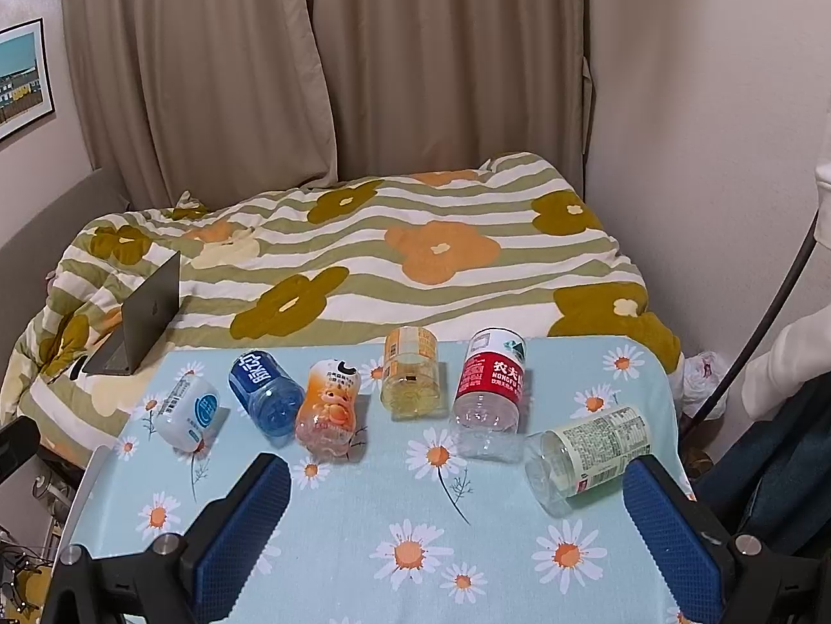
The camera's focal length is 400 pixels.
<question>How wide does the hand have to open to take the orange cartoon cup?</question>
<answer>5.2 cm</answer>
